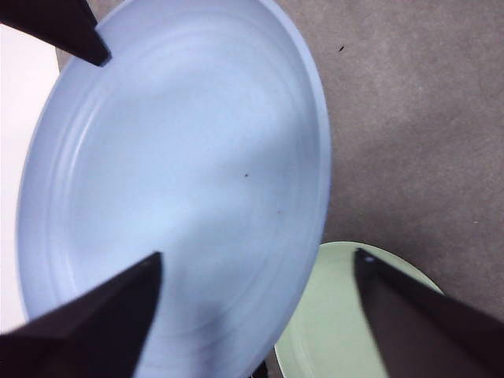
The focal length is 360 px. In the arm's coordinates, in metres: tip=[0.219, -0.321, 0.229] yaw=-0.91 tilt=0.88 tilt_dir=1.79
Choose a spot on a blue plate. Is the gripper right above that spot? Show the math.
Blue plate: at (172, 180)
Where the gripper would land: (264, 260)
Offset right in the picture ≈ -0.054 m
Offset up in the picture ≈ 0.031 m
Picture right, in the arm's axes = (cos(yaw), sin(yaw)) = (cos(-0.91), sin(-0.91)) = (0.614, -0.790)
Picture up, in the arm's axes = (-sin(yaw), cos(yaw)) = (0.790, 0.614)
Move = offset right · picture right + offset up · picture up = -0.054 · (0.614, -0.790) + 0.031 · (0.790, 0.614) = (-0.009, 0.062) m
Target = tip + move = (0.219, -0.321) + (-0.009, 0.062) = (0.210, -0.259) m
Distance to move = √((-0.009)² + 0.062²) = 0.063 m
Lined up (within 0.02 m)? 0.063 ≥ 0.02, so no
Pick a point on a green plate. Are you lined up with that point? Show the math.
Green plate: at (331, 315)
Where the gripper would land: (264, 260)
Offset right in the picture ≈ -0.120 m (measured parallel to the ground, though from here the point appears right of the landing spot)
Offset up in the picture ≈ -0.106 m
Picture right, in the arm's axes = (cos(yaw), sin(yaw)) = (cos(-0.91), sin(-0.91)) = (0.614, -0.790)
Picture up, in the arm's axes = (-sin(yaw), cos(yaw)) = (0.790, 0.614)
Move = offset right · picture right + offset up · picture up = -0.120 · (0.614, -0.790) + (-0.106) · (0.790, 0.614) = (-0.157, 0.030) m
Target = tip + move = (0.219, -0.321) + (-0.157, 0.030) = (0.062, -0.291) m
Distance to move = √((-0.157)² + 0.030²) = 0.160 m
Lined up (within 0.02 m)? 0.160 ≥ 0.02, so no
